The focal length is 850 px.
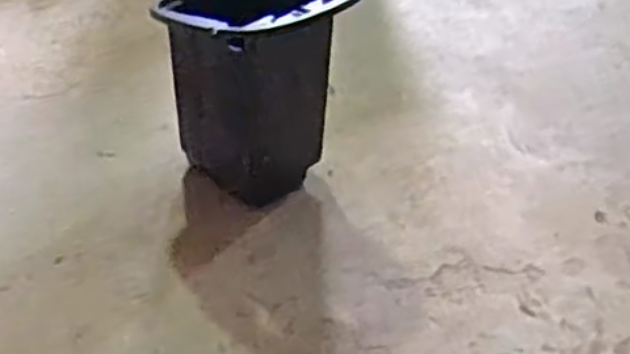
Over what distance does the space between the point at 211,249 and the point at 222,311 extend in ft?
0.401

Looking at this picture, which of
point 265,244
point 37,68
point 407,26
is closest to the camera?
point 265,244

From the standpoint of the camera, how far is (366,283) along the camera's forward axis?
1.224 metres

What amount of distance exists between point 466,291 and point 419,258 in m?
0.088

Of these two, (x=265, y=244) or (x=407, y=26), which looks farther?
(x=407, y=26)

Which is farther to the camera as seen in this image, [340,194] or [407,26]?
[407,26]

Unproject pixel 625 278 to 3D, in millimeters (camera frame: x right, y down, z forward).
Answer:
(449, 148, 1268)

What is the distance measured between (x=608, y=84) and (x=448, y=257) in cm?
60.7

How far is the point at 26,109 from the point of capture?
60.03 inches

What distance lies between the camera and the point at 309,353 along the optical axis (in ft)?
3.672

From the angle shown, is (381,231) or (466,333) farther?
(381,231)

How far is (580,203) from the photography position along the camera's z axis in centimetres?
138.6

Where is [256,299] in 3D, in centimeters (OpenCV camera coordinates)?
(-8.2, 17.3, 118.3)

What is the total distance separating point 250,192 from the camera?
1.327 metres

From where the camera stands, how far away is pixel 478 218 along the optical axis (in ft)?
4.402

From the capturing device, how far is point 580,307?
3.954 feet

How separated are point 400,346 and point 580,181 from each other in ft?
1.591

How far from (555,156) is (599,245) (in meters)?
0.210

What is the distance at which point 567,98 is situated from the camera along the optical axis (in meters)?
1.606

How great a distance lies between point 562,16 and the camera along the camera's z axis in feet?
6.157

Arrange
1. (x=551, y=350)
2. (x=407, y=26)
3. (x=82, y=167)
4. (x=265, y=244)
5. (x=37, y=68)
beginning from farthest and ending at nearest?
1. (x=407, y=26)
2. (x=37, y=68)
3. (x=82, y=167)
4. (x=265, y=244)
5. (x=551, y=350)

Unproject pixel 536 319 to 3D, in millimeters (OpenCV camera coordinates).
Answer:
(302, 196, 1187)

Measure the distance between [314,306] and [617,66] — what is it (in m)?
0.914
